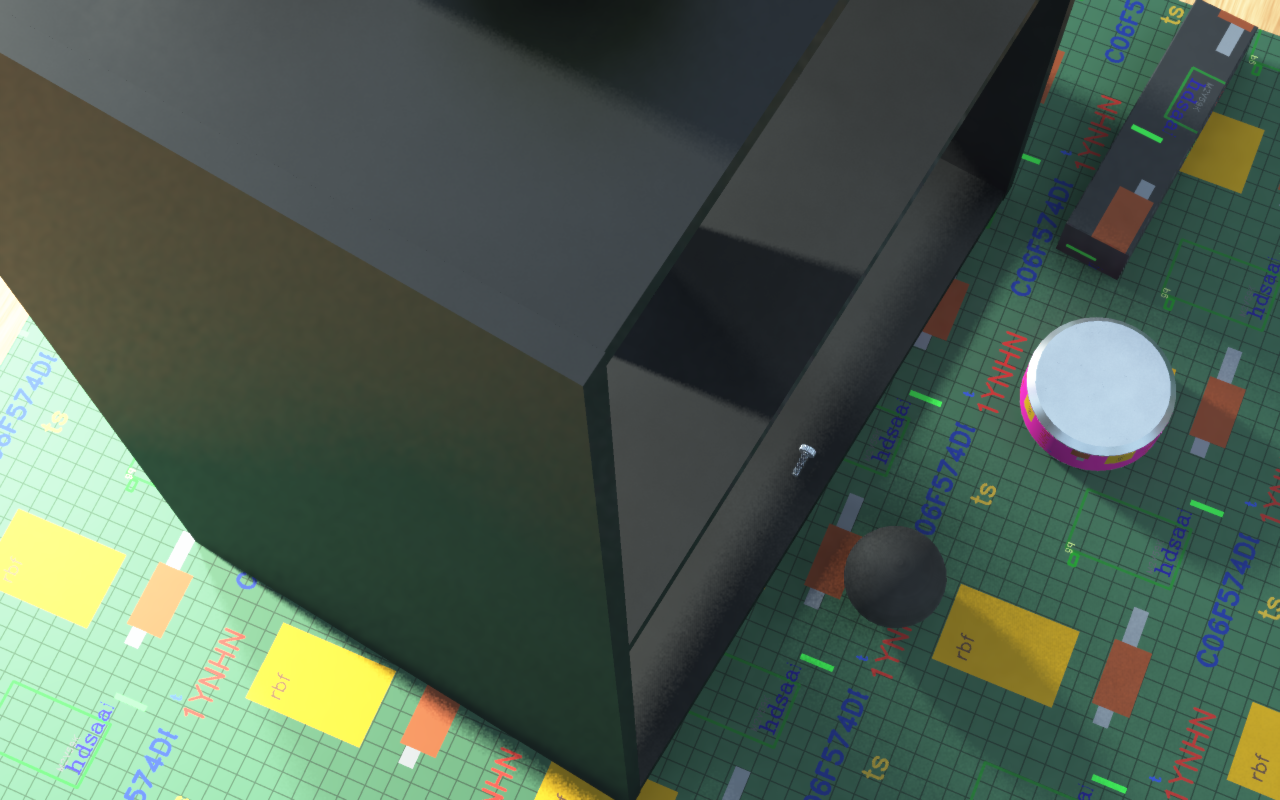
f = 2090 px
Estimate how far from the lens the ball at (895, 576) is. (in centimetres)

113.4 cm.

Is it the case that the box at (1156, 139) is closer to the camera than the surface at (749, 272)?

No.

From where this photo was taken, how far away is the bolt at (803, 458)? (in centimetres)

120.0 cm.

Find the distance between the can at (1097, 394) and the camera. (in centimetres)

119.2 cm.

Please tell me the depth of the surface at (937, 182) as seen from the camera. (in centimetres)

126.7 cm.

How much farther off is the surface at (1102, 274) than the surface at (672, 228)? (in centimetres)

69.7 cm.

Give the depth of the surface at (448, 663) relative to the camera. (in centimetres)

106.6 cm.

